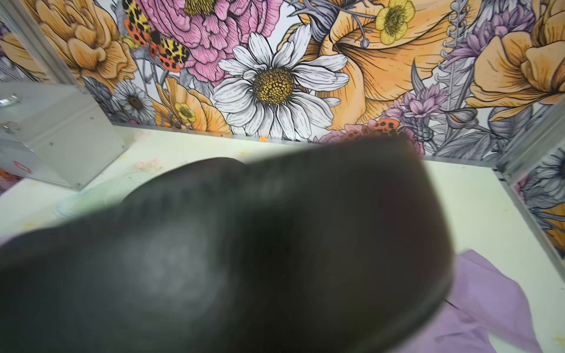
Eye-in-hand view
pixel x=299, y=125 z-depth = 21.2 in
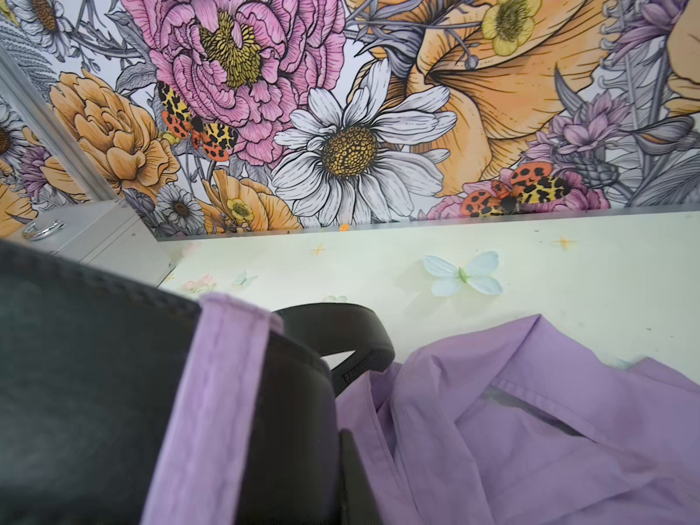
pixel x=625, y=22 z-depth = 14.2 in
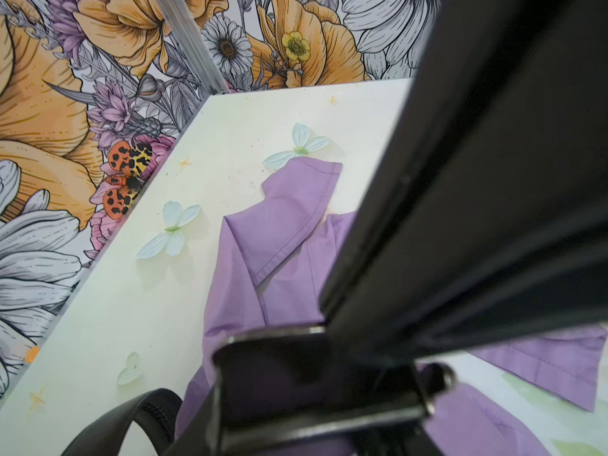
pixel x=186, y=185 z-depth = 18.4 in
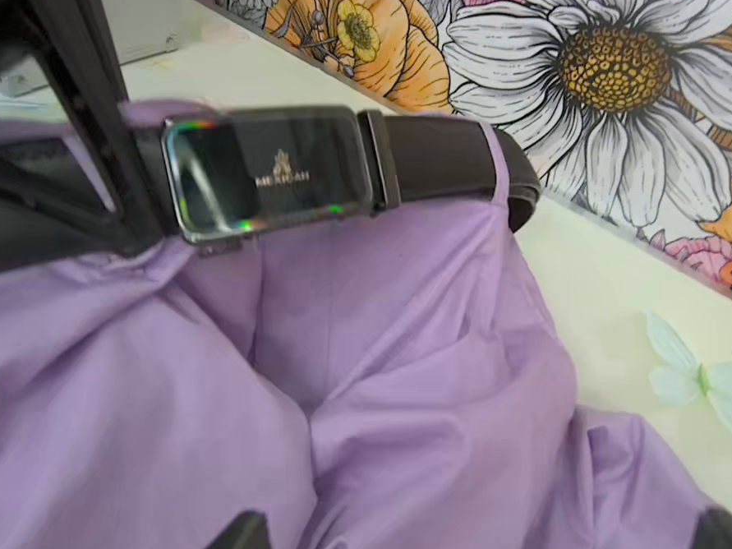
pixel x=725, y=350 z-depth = 16.8 in
